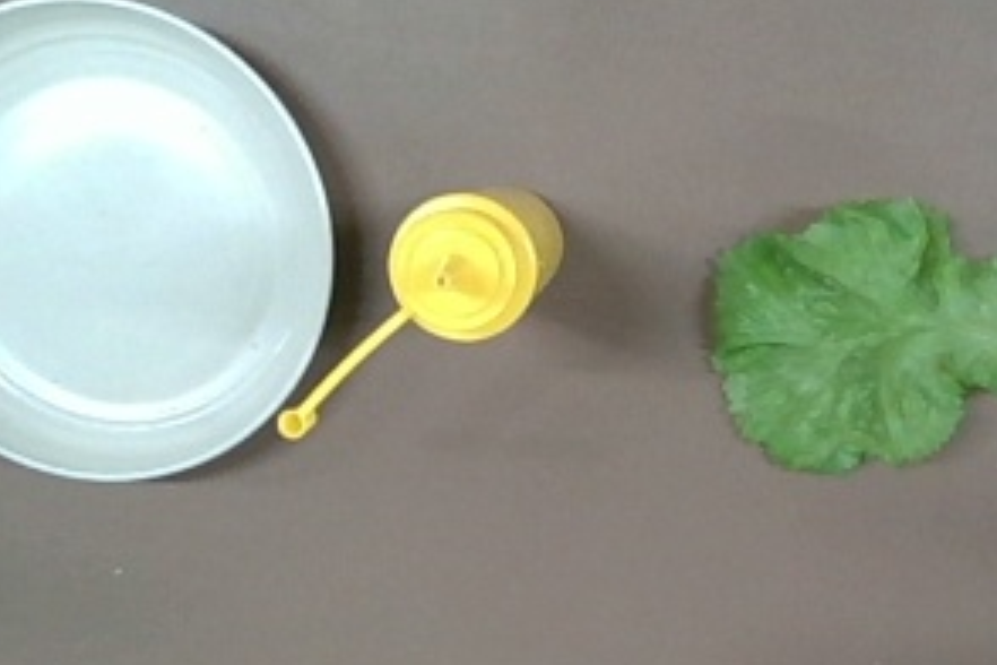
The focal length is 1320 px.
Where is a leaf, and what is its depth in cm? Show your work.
Pixel: (856, 320)
Edge pixels: (849, 203), (938, 449)
Size in pixels = √((938 - 849)² + (449 - 203)²) = 262 px
Actual size ≈ 11.0 cm
Depth = focal length × actual size / size in pixels = 1320 × 11.0 / 262 = 55.4 cm
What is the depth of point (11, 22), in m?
0.524
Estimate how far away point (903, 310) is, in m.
0.555
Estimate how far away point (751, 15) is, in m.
0.543
